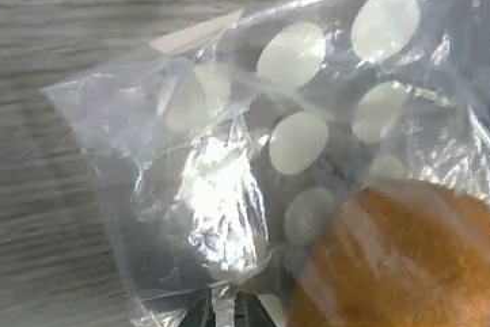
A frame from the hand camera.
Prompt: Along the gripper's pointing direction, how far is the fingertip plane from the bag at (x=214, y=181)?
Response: 1.5 centimetres.

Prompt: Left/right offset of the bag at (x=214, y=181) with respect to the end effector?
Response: Left 0.3 centimetres.

